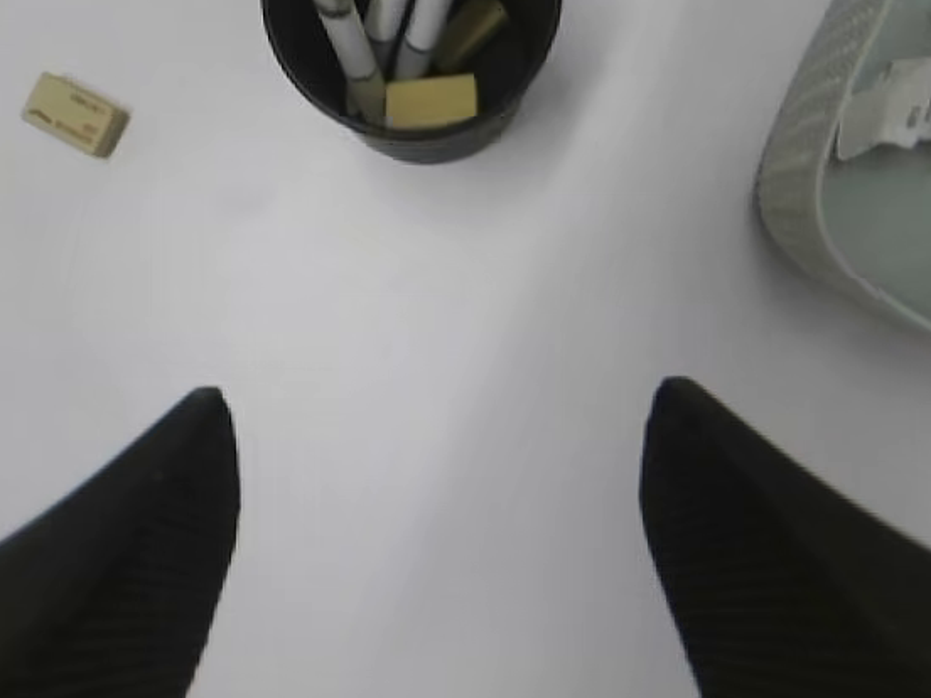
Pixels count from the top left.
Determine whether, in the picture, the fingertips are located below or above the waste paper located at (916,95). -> below
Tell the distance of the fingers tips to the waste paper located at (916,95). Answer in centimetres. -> 24.8
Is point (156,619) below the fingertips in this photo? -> yes
